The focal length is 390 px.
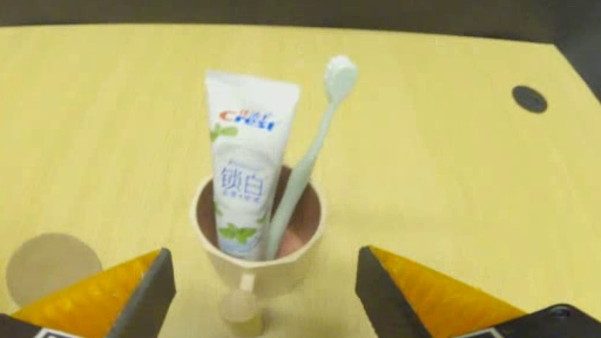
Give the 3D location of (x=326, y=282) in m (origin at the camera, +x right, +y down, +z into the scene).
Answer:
(0.020, 0.092, 0.266)

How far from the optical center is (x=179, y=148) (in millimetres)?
336

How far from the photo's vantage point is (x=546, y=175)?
1.088 feet

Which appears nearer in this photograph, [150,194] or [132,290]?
[132,290]

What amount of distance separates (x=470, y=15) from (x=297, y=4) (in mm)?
241

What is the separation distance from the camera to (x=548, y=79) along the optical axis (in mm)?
436

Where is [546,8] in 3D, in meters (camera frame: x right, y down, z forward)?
(0.369, -0.244, 0.436)

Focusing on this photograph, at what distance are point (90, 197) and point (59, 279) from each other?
0.088 metres

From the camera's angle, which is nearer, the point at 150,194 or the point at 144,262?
the point at 144,262

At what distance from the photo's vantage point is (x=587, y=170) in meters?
0.337

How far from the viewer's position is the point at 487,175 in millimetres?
331

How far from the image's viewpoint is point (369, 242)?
11.30 inches

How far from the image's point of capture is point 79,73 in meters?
0.400

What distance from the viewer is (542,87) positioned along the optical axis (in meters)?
0.424

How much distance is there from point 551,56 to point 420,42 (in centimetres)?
22.3

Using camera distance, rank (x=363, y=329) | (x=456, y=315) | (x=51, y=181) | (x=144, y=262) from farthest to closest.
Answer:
(x=51, y=181), (x=363, y=329), (x=144, y=262), (x=456, y=315)

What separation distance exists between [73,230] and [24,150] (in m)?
0.129
